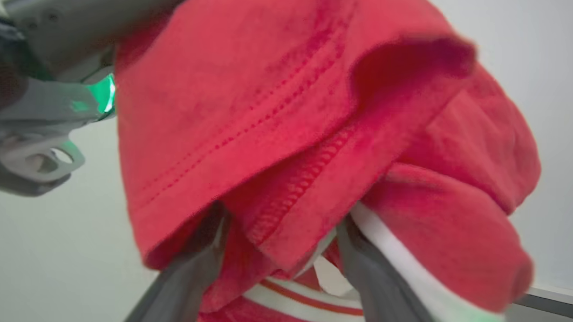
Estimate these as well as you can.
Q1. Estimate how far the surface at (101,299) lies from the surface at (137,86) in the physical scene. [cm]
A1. 72.5cm

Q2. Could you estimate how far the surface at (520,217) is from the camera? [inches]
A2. 17.7in

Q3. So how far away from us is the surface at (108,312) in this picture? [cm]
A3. 59.9cm

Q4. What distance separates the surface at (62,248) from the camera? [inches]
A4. 21.5in

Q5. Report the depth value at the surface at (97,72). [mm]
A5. 101mm

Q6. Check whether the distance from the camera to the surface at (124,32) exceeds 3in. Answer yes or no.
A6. Yes

